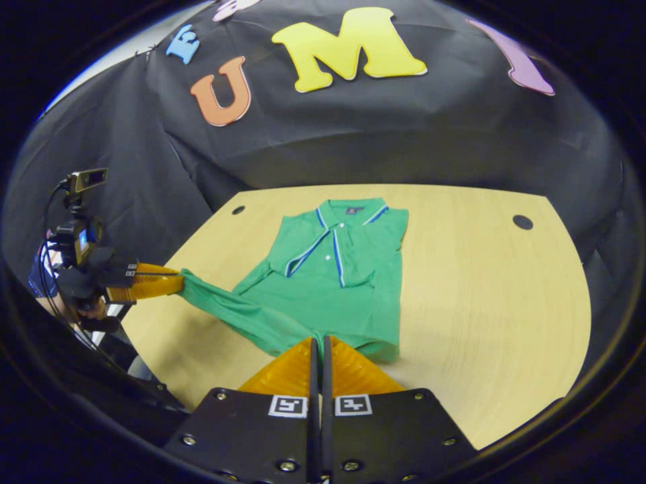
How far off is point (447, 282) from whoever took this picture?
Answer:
302mm
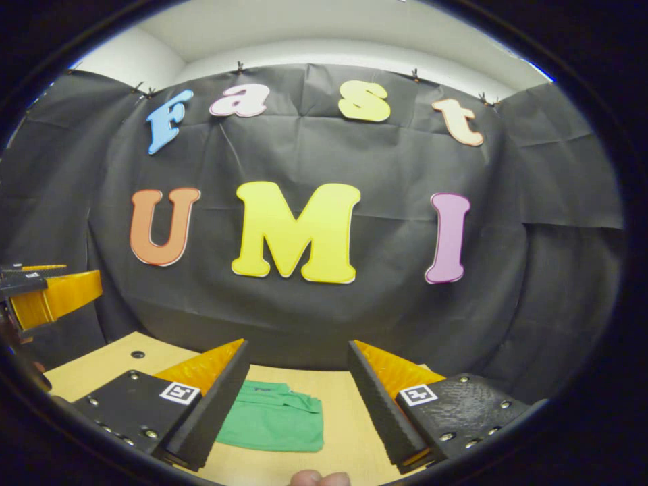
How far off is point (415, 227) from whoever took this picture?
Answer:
604mm
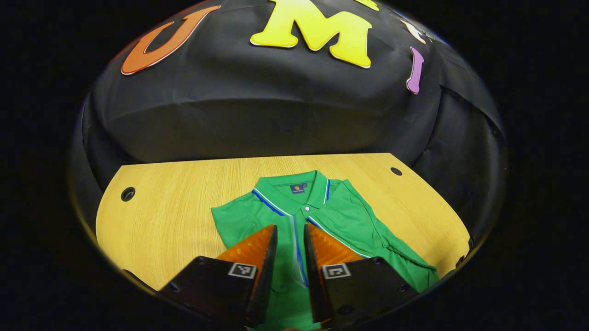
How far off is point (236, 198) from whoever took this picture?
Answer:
252mm
